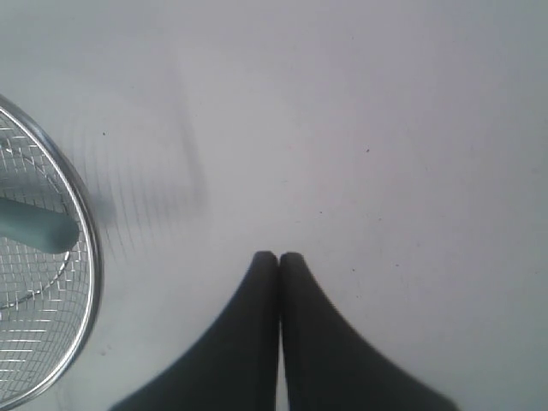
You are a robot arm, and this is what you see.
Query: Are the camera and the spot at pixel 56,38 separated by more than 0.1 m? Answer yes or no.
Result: Yes
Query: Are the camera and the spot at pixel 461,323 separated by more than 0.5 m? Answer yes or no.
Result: No
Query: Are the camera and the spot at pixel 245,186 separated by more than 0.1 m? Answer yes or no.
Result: Yes
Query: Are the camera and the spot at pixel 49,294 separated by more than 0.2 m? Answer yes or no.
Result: Yes
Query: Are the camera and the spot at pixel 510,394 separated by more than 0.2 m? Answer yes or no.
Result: Yes
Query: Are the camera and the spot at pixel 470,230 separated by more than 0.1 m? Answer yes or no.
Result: Yes
